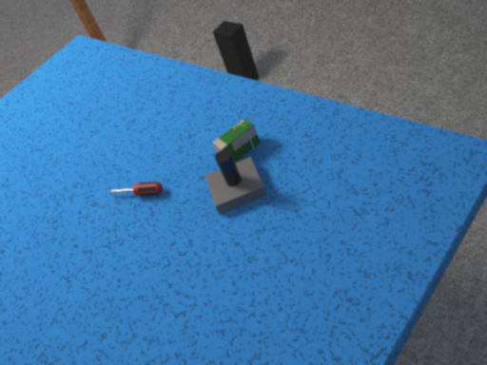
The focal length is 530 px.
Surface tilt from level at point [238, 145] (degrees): 90°
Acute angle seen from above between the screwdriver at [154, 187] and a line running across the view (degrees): 8°
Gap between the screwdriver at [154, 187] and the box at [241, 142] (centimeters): 9.2 cm
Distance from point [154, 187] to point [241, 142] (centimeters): 14.0 cm
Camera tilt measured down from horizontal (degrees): 46°
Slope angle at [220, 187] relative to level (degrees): 1°
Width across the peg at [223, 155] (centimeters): 2.2 cm
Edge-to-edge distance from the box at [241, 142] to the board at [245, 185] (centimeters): 1.5 cm
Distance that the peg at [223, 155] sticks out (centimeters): 5.0 cm
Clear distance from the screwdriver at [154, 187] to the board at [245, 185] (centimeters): 6.9 cm
